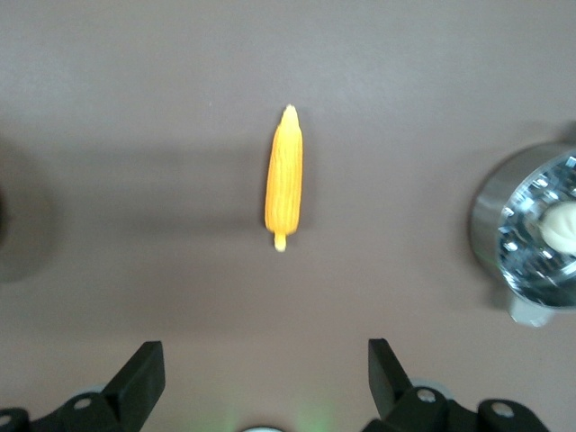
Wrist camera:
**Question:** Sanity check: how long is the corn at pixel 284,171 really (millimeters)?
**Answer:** 217 millimeters

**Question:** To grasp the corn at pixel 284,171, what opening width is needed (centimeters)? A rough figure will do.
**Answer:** 5 centimeters

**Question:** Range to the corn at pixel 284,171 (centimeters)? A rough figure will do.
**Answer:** 48 centimeters

